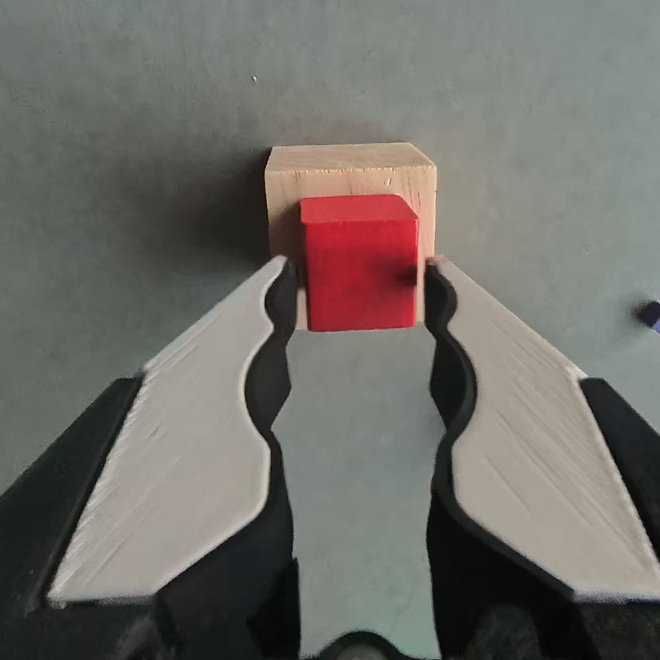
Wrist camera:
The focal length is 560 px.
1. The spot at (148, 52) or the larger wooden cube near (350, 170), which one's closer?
The larger wooden cube near (350, 170)
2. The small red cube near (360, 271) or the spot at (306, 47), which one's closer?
The small red cube near (360, 271)
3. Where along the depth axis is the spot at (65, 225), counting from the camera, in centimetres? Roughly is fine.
21 centimetres
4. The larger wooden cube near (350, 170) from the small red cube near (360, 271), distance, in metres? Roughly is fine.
0.04 metres
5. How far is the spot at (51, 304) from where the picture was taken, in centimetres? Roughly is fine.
23 centimetres
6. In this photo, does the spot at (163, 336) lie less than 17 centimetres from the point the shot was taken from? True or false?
False
